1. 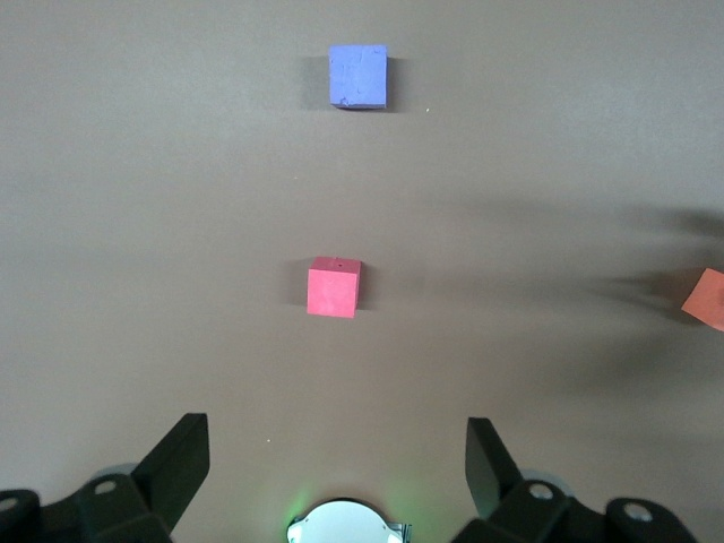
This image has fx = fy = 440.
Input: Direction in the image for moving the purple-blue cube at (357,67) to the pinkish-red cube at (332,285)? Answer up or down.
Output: down
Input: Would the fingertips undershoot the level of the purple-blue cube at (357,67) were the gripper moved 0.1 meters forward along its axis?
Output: yes
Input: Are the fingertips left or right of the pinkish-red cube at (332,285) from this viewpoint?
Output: right
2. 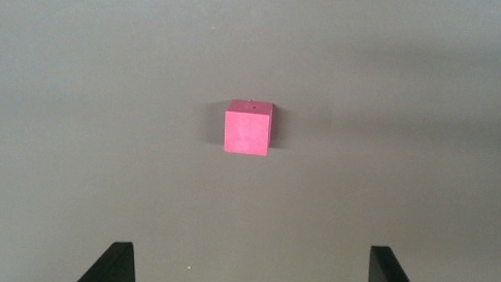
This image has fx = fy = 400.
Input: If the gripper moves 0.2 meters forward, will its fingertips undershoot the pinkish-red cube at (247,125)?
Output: yes
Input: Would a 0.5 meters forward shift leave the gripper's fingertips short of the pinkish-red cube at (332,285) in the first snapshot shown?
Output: no
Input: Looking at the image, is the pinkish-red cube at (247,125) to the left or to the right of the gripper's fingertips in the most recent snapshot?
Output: left
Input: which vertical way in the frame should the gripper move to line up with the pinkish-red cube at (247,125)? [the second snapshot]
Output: up
